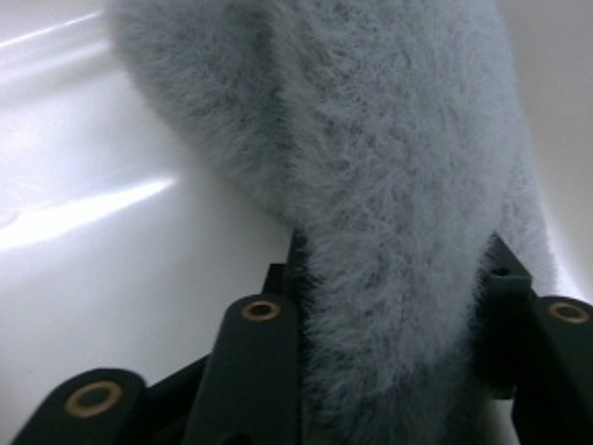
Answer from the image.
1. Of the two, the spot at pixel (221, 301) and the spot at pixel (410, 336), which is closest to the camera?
spot at pixel (410, 336)
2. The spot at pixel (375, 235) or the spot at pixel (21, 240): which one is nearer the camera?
spot at pixel (375, 235)
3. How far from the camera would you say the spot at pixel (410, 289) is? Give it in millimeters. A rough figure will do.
76
